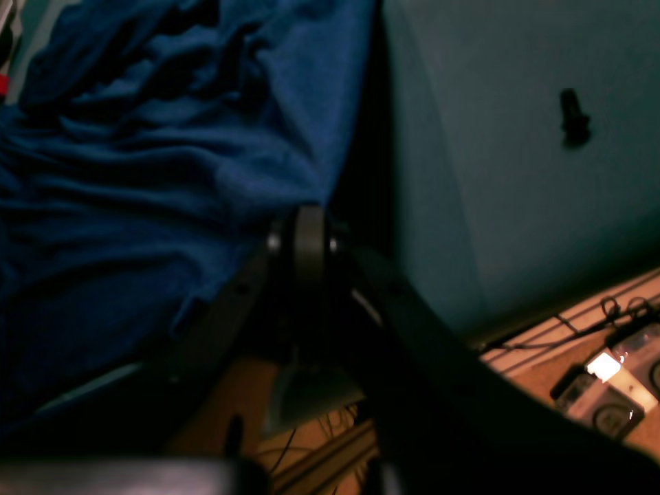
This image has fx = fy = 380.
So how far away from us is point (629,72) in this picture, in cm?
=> 14.0 cm
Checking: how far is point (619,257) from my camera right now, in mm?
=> 139 mm
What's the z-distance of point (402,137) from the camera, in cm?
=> 18.7 cm
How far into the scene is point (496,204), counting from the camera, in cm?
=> 16.2 cm
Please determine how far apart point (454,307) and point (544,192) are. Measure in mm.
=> 60 mm
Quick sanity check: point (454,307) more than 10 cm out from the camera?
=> yes
